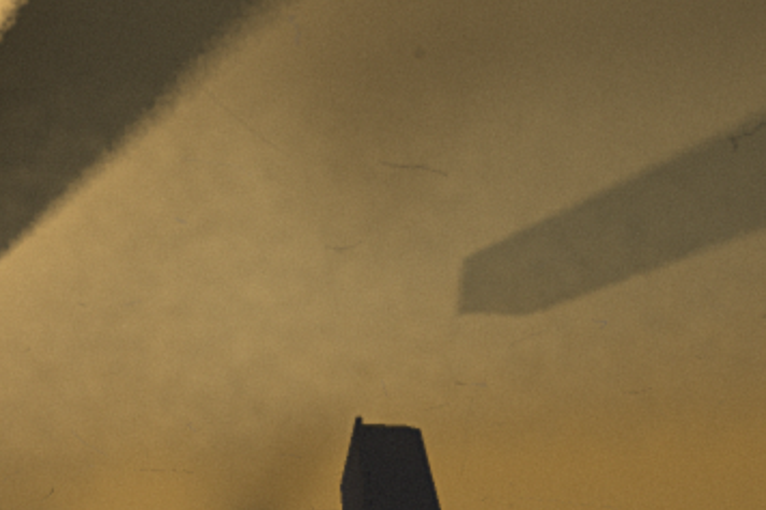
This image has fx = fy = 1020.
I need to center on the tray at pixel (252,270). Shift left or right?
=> Right.
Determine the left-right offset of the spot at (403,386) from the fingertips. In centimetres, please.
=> 4.1 cm to the right.
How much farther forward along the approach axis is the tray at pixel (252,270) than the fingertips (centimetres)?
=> 1.5 cm.
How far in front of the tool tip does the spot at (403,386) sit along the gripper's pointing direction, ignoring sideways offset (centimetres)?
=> 2.0 cm.
